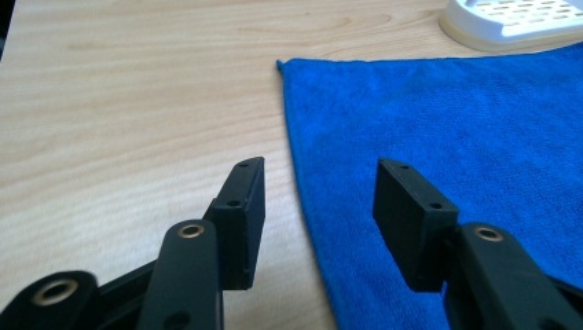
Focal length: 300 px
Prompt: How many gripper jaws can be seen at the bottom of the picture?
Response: Two jaws

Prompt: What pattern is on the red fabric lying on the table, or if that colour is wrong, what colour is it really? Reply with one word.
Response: Blue

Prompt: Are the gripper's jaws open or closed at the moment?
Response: The gripper's jaws are open, with a gap between them.

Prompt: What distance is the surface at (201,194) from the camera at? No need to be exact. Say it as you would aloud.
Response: fifteen centimetres

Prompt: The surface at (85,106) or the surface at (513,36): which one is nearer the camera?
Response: the surface at (85,106)

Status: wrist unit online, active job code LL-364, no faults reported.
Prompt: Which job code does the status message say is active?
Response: The active job code is LL-364.

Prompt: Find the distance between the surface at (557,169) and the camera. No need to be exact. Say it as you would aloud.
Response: nineteen centimetres

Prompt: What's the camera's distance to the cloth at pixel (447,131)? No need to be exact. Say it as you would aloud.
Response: nineteen centimetres

